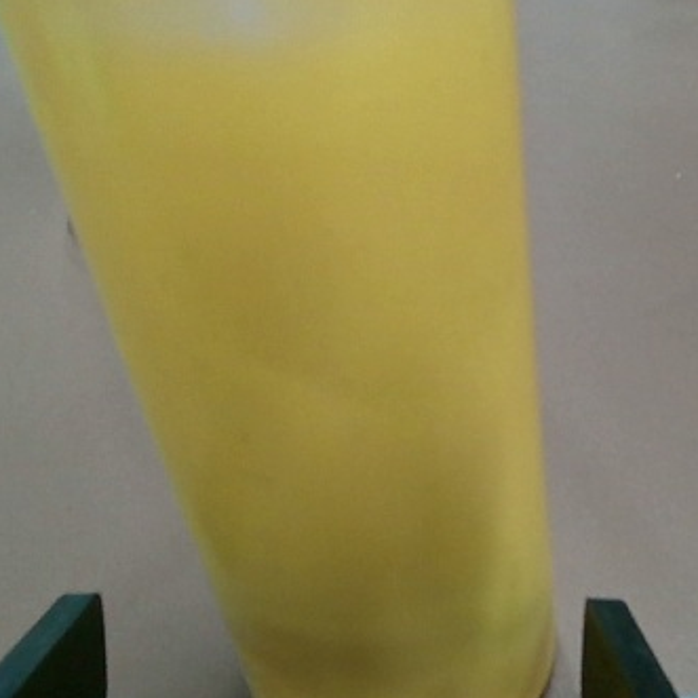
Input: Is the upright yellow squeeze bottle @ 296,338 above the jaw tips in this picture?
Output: yes
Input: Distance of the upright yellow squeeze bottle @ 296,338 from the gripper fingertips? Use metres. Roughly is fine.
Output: 0.09
